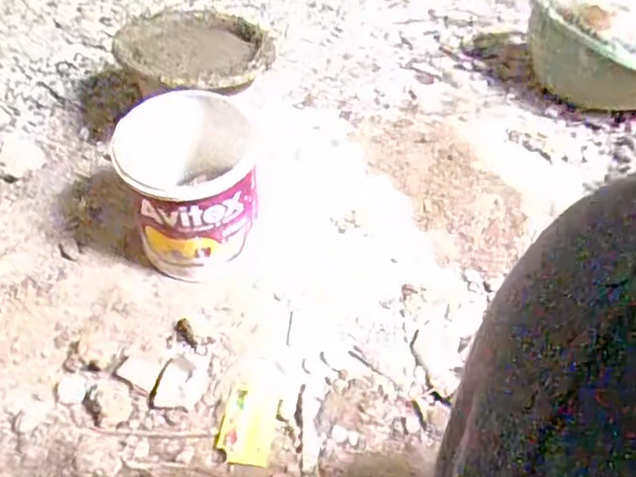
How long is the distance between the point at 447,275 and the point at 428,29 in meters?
0.85

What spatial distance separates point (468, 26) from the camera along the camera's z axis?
1.55 m

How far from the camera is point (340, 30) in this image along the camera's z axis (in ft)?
5.06

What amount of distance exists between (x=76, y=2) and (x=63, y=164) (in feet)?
1.99

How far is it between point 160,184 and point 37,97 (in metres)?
0.41

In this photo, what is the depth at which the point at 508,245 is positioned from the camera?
1020 millimetres

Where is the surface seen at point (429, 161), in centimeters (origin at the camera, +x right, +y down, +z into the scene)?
(20.1, -13.9, 112.8)

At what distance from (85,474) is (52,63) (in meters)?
0.85

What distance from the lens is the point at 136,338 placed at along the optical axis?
2.709 ft

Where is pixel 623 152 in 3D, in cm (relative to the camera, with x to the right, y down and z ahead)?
(60.5, -17.0, 124.8)

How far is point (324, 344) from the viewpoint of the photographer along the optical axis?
84.0cm

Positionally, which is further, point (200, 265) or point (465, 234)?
point (465, 234)

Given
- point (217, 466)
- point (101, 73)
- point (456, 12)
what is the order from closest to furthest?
point (217, 466), point (101, 73), point (456, 12)

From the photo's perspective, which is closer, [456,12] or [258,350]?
[258,350]

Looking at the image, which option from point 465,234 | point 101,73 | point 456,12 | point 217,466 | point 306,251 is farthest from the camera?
point 456,12

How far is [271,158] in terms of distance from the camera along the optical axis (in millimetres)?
1014

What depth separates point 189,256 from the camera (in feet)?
2.76

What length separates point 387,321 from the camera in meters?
0.88

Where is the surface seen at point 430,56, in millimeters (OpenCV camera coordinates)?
(261, -425, 1456)

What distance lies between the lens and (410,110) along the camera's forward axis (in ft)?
4.07

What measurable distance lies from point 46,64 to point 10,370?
688 mm

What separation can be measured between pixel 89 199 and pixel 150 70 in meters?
0.23

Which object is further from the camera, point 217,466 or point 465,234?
point 465,234
